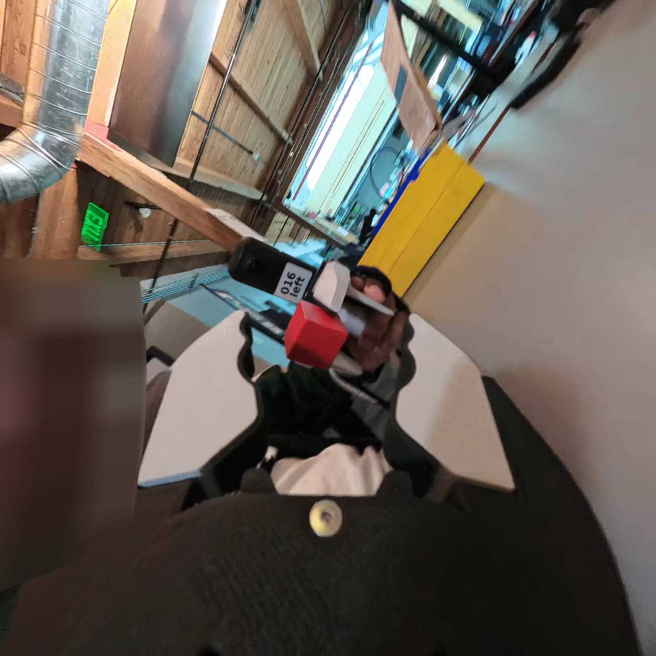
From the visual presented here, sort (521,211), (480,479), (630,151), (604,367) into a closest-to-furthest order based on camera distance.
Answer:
(480,479) → (604,367) → (630,151) → (521,211)

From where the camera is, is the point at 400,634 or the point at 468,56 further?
the point at 468,56

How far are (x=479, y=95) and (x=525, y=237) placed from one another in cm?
472.2

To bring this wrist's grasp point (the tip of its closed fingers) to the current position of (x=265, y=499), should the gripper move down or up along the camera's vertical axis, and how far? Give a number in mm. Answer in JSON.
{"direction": "down", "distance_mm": 40}

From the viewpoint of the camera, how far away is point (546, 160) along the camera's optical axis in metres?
0.315

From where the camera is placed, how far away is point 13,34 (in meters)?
1.742

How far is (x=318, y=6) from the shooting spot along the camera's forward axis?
4247 millimetres

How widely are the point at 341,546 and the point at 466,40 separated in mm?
6125

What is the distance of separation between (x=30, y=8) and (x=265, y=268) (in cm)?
296.7

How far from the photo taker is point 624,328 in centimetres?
13.4

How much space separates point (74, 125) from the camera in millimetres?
1628

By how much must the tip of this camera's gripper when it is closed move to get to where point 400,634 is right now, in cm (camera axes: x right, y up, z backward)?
(1.0, -5.0, 10.7)

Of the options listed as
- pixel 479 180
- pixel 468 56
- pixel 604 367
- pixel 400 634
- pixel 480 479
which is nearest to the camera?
pixel 400 634

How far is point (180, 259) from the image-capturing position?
4.811 meters

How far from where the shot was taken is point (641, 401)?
0.370ft

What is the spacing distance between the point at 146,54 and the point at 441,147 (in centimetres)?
255.1

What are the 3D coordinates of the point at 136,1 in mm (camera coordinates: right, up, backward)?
(-1244, 2115, -1785)

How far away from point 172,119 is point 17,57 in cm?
93.4

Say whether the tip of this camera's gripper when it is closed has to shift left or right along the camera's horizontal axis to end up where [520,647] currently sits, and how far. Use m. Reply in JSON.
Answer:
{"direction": "right", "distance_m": 0.027}

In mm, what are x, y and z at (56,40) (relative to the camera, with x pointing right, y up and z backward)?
(-1391, 1476, -1411)

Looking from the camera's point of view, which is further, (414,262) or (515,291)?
(414,262)

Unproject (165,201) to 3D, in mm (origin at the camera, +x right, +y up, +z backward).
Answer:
(-1169, 906, -1976)

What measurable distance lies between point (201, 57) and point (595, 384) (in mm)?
2742

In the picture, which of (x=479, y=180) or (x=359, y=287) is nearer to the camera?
(x=359, y=287)

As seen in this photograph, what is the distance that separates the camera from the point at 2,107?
5.319 ft

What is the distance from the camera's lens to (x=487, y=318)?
0.801 feet

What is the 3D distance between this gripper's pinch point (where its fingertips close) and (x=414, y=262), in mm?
425
